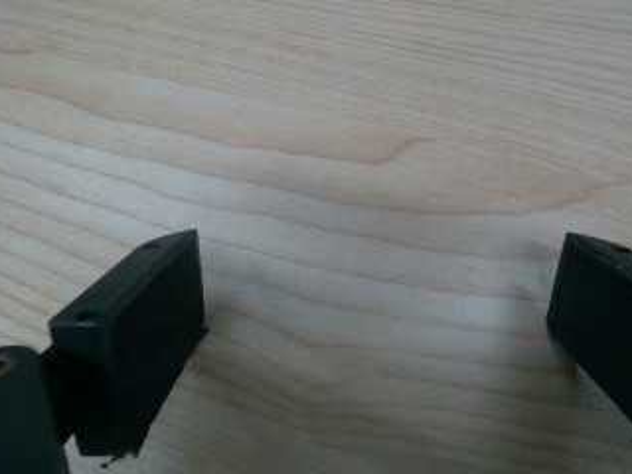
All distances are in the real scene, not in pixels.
Question: Please compute the straight-line distance between point (x=257, y=267) and point (x=409, y=32).
Answer: 0.10 meters.

Question: Distance of point (x=356, y=228) from the lens?
Answer: 0.11 meters.

Question: Has point (x=453, y=91) got more than 0.06 meters of space between it and the camera?
Answer: Yes.

Question: Say the depth of point (x=480, y=123).
Answer: 0.13 meters.

Question: Order point (x=409, y=32) and point (x=257, y=267) by distance to the camera: which is closest?
Answer: Point (x=257, y=267).

Question: What's the depth to point (x=443, y=220)?
Answer: 0.11 meters.

